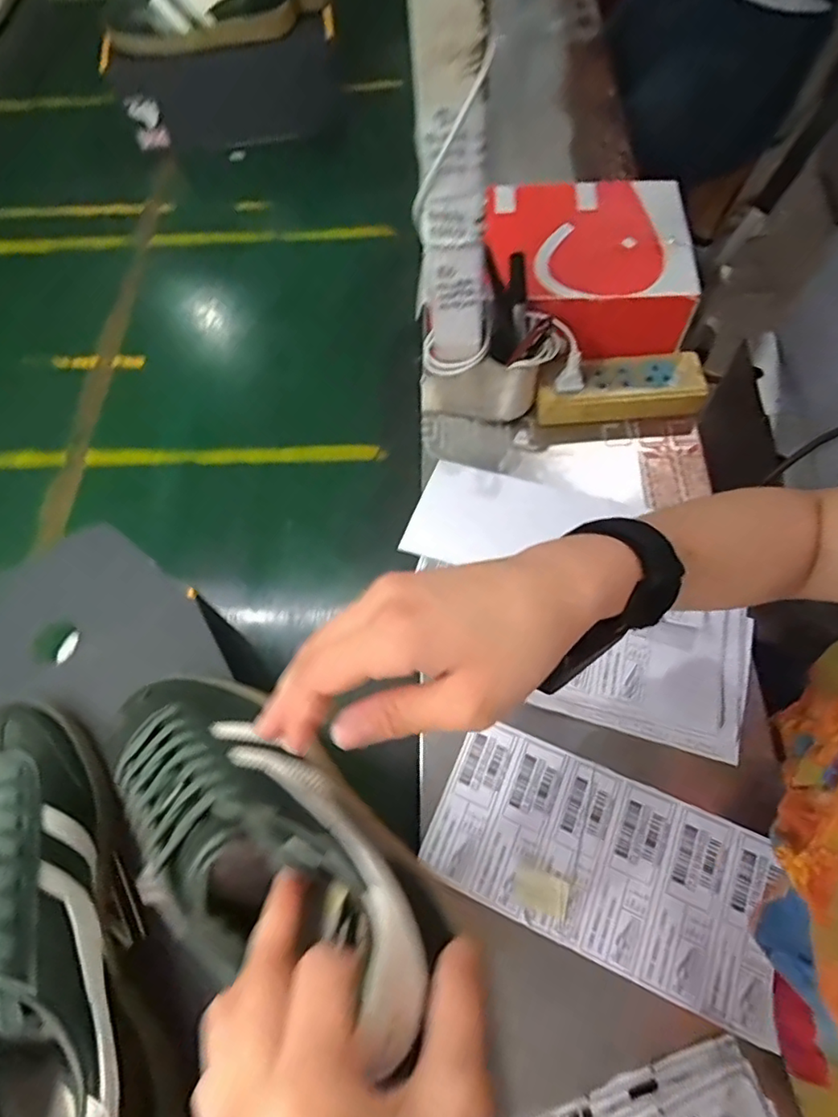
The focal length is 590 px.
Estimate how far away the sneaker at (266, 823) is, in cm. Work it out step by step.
Opposite edges: (123, 706), (417, 1048)
Actual size across the line of sight ≈ 22.7 cm
Size in pixels = sqrt((417 - 123)^2 + (1048 - 706)^2) = 451 px
Depth = focal length * actual size / size in pixels = 590 * 22.7 / 451 = 29.7 cm
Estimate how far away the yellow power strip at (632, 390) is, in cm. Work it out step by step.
Opposite edges: (535, 403), (708, 386)
Actual size across the line of sight ≈ 17.1 cm
Size in pixels = sqrt((708 - 535)^2 + (403 - 386)^2) = 174 px
Depth = focal length * actual size / size in pixels = 590 * 17.1 / 174 = 58.0 cm
